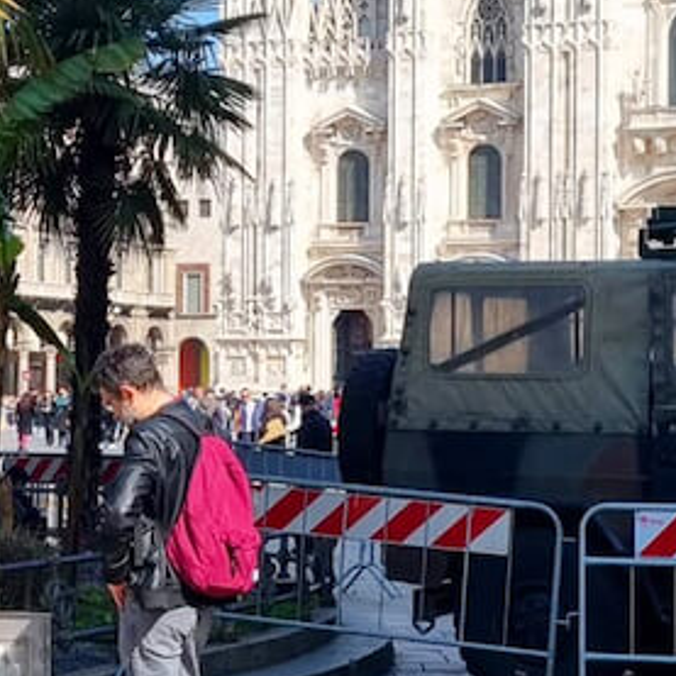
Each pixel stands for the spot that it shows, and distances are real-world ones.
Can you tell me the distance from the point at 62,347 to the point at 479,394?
2962 millimetres

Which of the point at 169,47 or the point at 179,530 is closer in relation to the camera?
the point at 179,530

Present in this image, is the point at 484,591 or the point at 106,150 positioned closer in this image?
the point at 484,591

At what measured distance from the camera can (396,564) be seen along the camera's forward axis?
971 centimetres

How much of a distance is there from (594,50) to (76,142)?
110 feet

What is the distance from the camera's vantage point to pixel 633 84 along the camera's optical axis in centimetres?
4743

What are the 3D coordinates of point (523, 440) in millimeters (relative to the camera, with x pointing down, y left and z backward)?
(458, -832, -9518)

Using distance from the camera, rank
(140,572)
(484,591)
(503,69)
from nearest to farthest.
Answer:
1. (140,572)
2. (484,591)
3. (503,69)

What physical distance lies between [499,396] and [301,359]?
1635 inches

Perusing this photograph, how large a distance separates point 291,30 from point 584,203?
8.85 meters

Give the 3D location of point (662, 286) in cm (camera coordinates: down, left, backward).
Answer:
(-23, -143, -930)

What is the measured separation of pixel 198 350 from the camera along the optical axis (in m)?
65.9

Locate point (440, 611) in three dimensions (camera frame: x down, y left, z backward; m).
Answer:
(1.27, -0.48, -9.92)

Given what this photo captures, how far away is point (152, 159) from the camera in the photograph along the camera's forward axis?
49.9 ft

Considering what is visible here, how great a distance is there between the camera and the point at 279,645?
33.6 ft

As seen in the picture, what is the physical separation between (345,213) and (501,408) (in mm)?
42068

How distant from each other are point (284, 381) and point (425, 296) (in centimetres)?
4137

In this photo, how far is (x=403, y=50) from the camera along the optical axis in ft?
162

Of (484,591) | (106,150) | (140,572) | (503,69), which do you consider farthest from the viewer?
(503,69)

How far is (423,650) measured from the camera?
475 inches

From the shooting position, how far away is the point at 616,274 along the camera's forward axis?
936 centimetres

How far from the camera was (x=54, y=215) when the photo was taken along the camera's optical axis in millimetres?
14898

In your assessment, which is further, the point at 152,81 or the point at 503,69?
the point at 503,69
